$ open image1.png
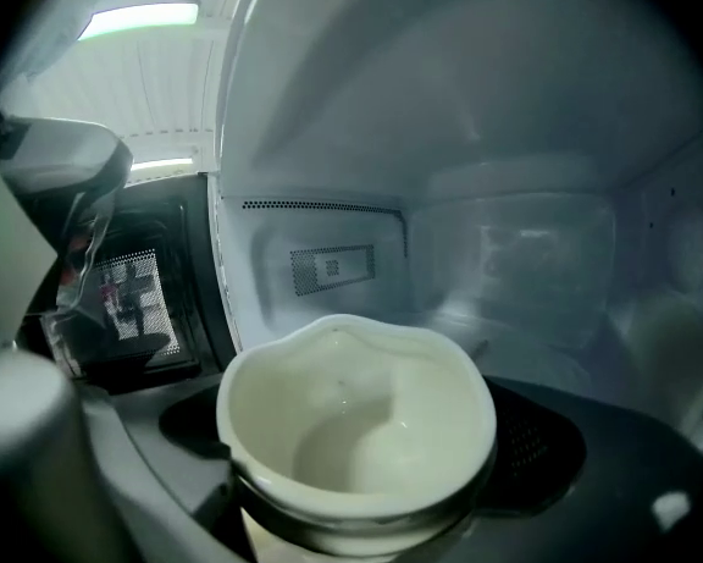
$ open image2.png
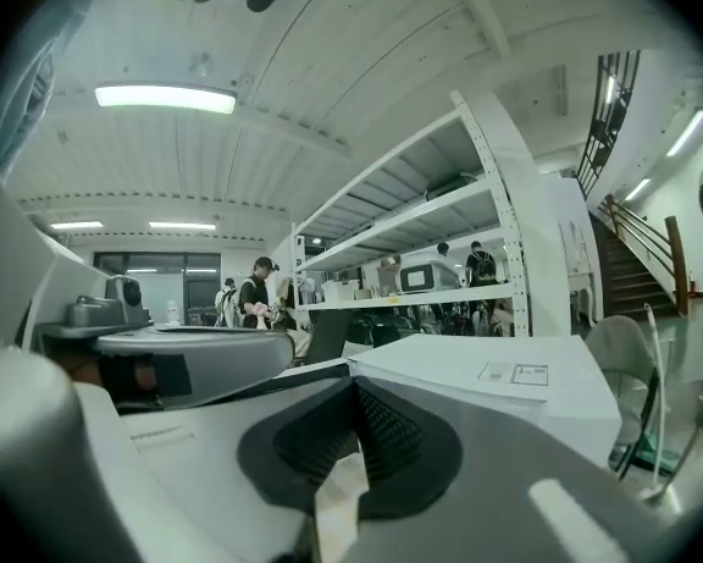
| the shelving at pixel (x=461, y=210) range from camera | 0.840 meters |
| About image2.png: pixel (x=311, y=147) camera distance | 1.743 meters |
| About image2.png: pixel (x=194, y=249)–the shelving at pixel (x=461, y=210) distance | 5.560 meters |
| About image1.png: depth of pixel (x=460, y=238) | 0.230 meters |
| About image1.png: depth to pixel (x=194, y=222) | 0.136 meters |
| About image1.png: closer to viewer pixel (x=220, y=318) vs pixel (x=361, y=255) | pixel (x=220, y=318) |
